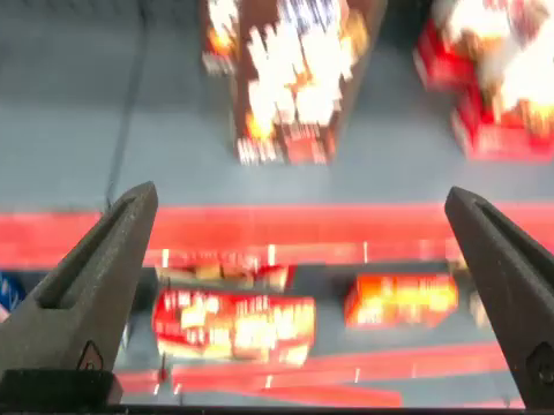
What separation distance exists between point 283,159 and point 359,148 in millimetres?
85

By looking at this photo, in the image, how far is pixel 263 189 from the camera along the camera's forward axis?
13.57 inches

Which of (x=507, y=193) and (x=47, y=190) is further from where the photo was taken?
(x=507, y=193)

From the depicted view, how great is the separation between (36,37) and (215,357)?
472 mm

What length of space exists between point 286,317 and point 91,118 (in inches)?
14.40

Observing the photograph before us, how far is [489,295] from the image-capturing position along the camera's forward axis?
9.7 centimetres

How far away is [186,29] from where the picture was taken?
1.496 ft

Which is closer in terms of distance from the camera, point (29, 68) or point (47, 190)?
point (47, 190)

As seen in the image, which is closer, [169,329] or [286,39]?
[286,39]

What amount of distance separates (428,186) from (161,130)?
271 millimetres

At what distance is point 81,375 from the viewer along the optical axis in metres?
0.063

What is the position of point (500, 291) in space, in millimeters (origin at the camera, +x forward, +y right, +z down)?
(93, 55, 21)

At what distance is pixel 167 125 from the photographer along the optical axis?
0.369 meters

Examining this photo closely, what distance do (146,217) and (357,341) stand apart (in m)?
0.587

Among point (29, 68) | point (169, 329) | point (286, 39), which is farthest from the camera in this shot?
point (169, 329)

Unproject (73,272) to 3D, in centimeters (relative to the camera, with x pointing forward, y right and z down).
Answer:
(8.4, -4.5, 1.4)

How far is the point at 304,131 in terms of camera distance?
365 mm

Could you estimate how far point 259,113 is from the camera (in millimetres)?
336

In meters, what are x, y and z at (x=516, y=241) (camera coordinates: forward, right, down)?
(0.095, 0.060, 0.009)

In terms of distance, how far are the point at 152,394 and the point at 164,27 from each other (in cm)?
49.5

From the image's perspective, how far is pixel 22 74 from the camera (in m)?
0.379

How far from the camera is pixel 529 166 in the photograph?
1.350 ft

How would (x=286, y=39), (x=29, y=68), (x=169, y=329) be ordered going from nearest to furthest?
(x=286, y=39) → (x=29, y=68) → (x=169, y=329)
